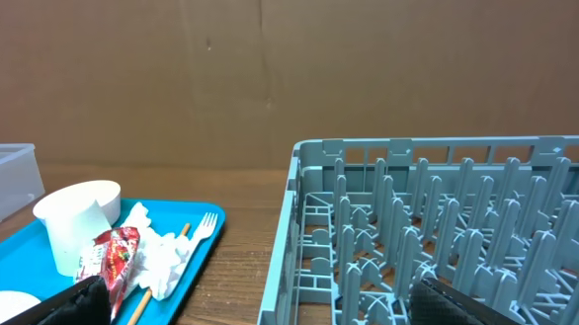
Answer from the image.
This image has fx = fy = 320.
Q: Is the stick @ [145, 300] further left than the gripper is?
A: yes
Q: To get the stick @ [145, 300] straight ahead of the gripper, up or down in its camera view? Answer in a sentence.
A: In my own camera frame, to point at the stick @ [145, 300] I have to go down.
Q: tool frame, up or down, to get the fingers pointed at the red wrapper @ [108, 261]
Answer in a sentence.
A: In the gripper's own frame, pointing straight at the red wrapper @ [108, 261] requires the gripper to move down.
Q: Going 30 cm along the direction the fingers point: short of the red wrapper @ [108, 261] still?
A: no
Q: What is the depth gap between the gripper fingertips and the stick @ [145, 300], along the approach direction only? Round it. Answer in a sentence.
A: Along where the gripper points, the separation between its tips and the stick @ [145, 300] is 18 cm.
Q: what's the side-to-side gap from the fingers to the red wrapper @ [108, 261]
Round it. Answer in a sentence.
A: Seen from the wrist camera, the red wrapper @ [108, 261] is offset from the fingertips by 17 cm left.
